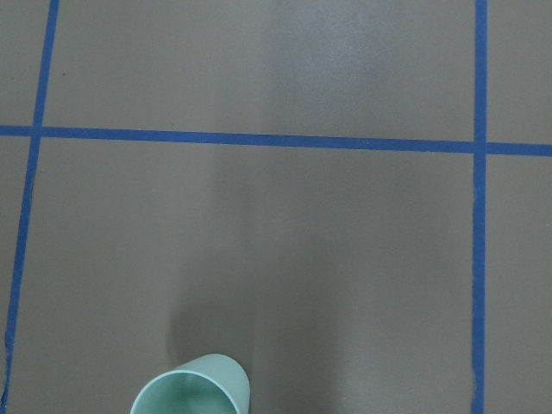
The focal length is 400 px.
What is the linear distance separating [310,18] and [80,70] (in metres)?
0.224

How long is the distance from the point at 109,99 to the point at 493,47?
0.350 metres

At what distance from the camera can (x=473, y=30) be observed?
0.349 meters

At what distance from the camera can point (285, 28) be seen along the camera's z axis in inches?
14.40

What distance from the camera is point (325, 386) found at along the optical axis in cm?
33.1

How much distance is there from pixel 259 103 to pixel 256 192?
8.2 cm

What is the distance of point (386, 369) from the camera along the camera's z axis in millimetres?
328

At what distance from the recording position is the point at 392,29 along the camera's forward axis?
0.356 metres

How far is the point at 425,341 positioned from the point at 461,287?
0.177 ft

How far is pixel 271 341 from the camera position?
0.339 meters

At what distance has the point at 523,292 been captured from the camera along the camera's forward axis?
0.323 meters

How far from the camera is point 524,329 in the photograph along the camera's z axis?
0.320m

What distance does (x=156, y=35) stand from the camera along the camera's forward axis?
377mm

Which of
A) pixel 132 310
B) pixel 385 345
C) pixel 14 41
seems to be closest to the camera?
pixel 385 345

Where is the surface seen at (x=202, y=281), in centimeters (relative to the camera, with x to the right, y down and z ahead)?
(-6.5, 6.7, 35.0)

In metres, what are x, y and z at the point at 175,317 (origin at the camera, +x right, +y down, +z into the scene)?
(-0.088, 0.098, 0.349)

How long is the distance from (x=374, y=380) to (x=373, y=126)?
21.5 centimetres

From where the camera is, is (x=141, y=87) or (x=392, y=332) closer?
(x=392, y=332)

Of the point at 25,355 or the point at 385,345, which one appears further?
the point at 25,355

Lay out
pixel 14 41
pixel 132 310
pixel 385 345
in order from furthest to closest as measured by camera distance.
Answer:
pixel 14 41, pixel 132 310, pixel 385 345

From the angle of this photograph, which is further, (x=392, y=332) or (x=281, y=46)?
(x=281, y=46)

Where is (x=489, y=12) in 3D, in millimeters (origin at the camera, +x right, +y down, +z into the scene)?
(188, -170, 349)

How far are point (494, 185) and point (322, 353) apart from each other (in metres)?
0.202
